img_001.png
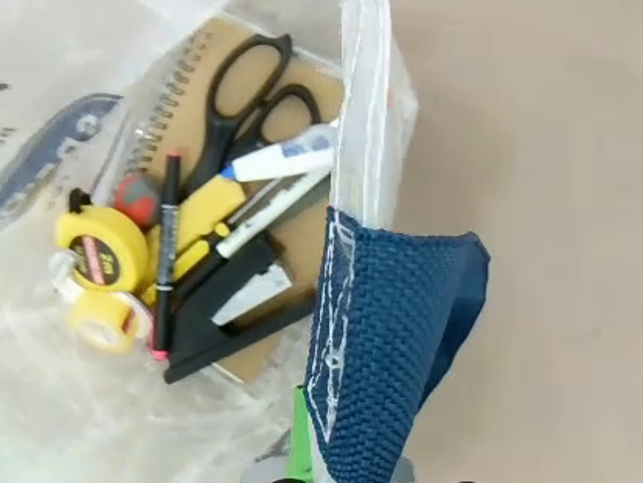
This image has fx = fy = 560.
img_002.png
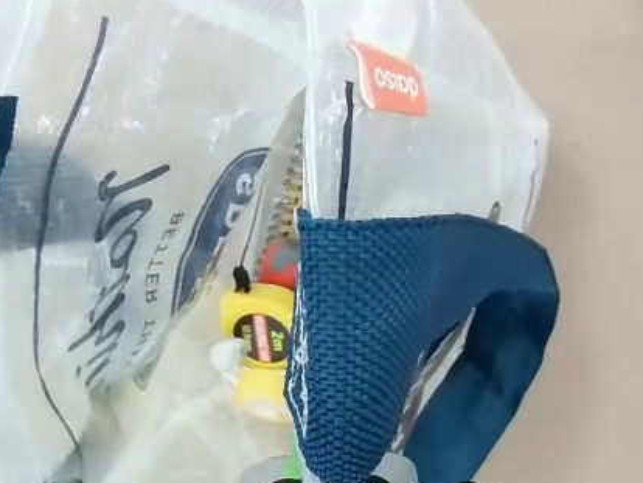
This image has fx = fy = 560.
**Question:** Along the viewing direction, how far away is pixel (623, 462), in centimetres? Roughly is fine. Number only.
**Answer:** 34

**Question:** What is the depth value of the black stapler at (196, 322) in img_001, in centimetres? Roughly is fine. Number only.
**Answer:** 34

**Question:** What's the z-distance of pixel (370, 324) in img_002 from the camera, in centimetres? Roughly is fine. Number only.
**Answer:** 9

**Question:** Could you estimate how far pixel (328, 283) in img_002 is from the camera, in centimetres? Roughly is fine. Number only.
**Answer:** 9

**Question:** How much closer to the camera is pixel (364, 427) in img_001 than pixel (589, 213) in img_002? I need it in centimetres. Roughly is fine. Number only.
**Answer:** 24

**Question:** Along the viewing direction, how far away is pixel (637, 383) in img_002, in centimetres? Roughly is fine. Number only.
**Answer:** 33

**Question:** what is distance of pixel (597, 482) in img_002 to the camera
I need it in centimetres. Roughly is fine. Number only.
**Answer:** 35

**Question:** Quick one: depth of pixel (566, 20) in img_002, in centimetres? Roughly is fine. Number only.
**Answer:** 32

